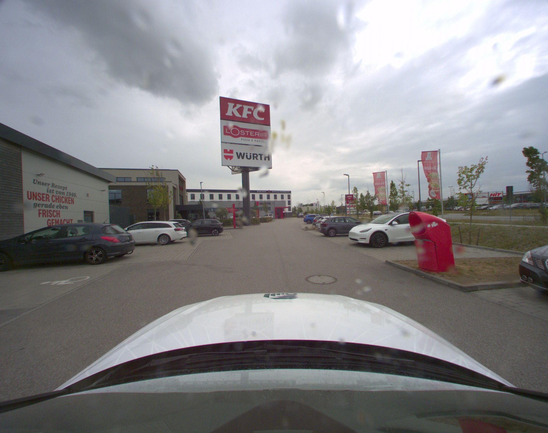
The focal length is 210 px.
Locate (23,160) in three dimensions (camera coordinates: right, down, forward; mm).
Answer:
(-13495, -2844, 10860)

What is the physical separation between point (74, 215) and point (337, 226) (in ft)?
61.5

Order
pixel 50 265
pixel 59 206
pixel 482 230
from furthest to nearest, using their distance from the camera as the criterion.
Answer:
pixel 482 230 > pixel 59 206 > pixel 50 265

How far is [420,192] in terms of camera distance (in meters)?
23.7

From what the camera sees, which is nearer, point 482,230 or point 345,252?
point 345,252

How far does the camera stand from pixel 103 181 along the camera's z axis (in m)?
18.5

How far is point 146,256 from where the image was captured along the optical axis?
8626mm

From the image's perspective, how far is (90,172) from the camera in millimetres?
16153

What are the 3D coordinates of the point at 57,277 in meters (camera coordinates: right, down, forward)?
(-6.13, 1.70, 5.71)

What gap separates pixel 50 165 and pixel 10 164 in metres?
2.76

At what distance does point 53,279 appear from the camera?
548 cm

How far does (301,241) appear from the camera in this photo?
1220 centimetres

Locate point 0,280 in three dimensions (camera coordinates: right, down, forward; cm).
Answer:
(-745, 173, 552)

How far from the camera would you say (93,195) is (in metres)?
16.9

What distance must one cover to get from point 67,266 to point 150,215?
107 ft

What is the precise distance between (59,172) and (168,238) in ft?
28.4

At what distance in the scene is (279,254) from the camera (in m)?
8.22

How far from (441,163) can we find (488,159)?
435cm

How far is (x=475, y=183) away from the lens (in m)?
12.9

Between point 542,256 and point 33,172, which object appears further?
point 33,172

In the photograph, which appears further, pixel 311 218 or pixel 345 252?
pixel 311 218

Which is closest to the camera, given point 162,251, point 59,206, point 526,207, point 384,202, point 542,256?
point 542,256

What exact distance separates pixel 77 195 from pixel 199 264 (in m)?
14.9
